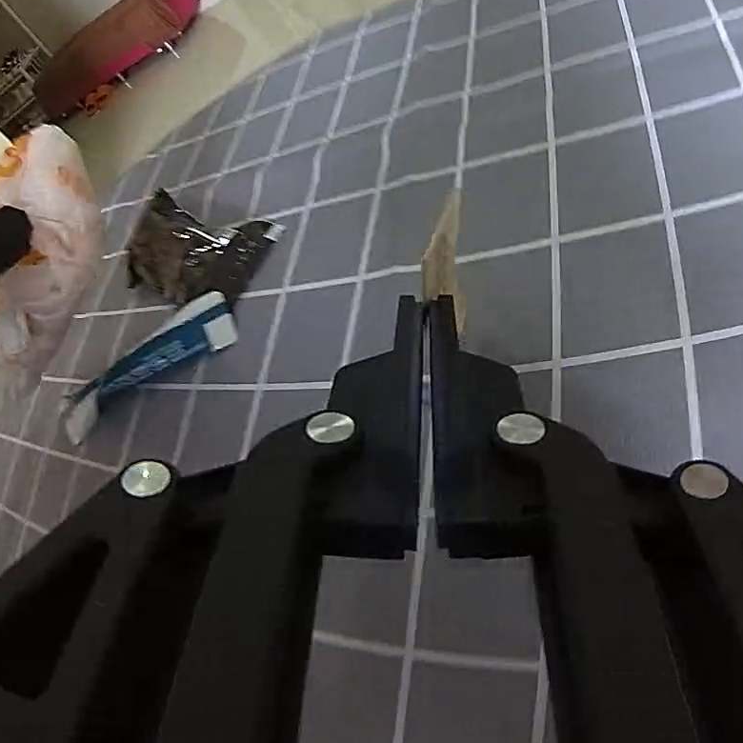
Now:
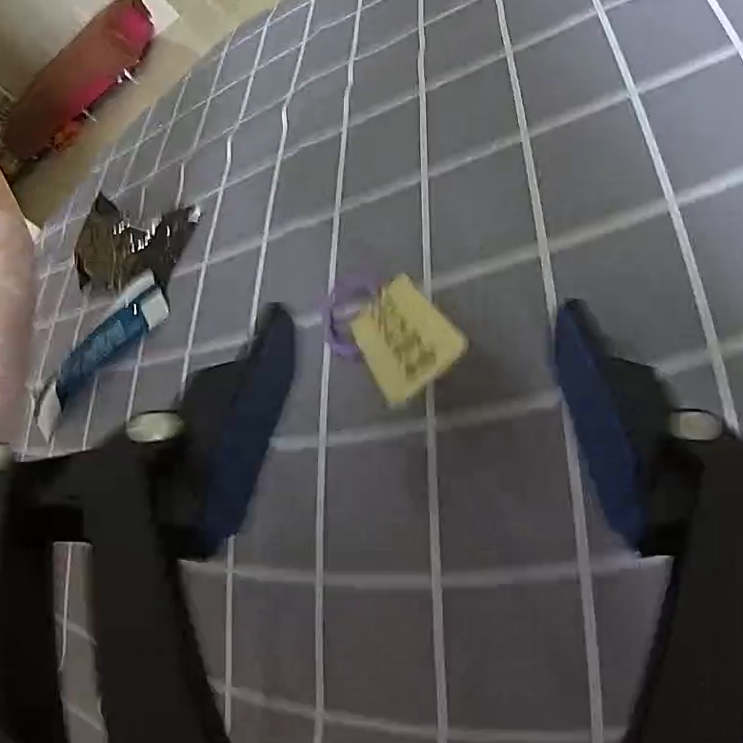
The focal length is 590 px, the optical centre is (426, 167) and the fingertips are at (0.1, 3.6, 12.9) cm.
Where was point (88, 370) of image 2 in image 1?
[133, 383]
